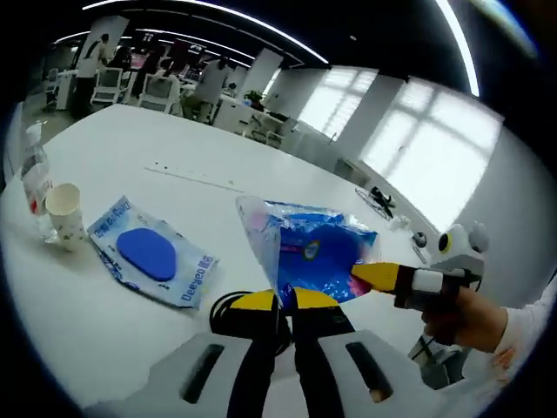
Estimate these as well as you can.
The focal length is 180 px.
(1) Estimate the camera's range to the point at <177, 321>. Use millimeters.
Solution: approximately 173 mm
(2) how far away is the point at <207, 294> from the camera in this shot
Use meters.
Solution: approximately 0.230 m
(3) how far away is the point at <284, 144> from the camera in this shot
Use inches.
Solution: approximately 119.4 in
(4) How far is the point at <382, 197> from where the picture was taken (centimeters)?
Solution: approximately 140.5 cm
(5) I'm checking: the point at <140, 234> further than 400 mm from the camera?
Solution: no
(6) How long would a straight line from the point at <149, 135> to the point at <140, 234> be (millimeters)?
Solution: approximately 476 mm
